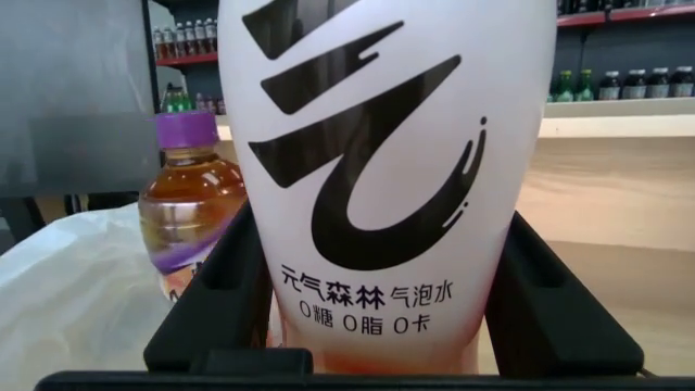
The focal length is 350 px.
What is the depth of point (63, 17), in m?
0.434
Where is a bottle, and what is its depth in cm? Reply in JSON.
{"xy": [193, 197], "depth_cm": 16.8}
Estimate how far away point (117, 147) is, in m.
0.451
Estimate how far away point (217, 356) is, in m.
0.060
